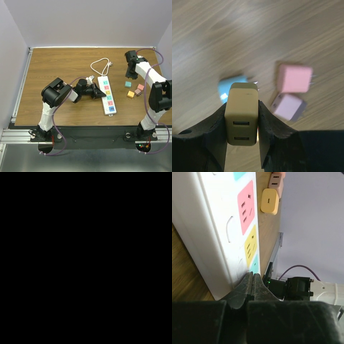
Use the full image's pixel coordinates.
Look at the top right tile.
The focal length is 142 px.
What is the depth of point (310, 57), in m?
0.236
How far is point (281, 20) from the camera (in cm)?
20.9
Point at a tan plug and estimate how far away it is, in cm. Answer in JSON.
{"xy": [241, 95], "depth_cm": 12.0}
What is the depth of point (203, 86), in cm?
22.5
